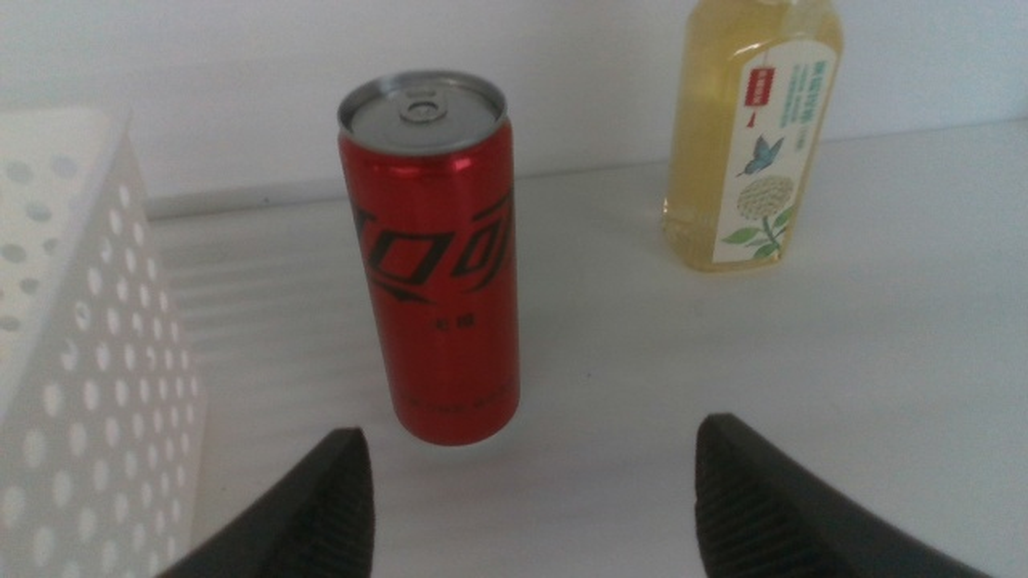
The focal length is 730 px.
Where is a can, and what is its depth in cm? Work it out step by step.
Location: (434, 276)
Edge pixels: (364, 262), (514, 253)
Size in pixels = √((514 − 364)² + (262 − 253)²) = 150 px
Real size ≈ 5.1 cm
Distance from the camera = focal length × real size ÷ size in pixels = 730 × 5.1 ÷ 150 = 24.8 cm
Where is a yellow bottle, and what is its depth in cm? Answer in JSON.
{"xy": [755, 137], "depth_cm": 32.9}
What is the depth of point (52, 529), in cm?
17.2
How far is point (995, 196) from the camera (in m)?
0.433
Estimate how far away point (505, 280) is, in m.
0.256
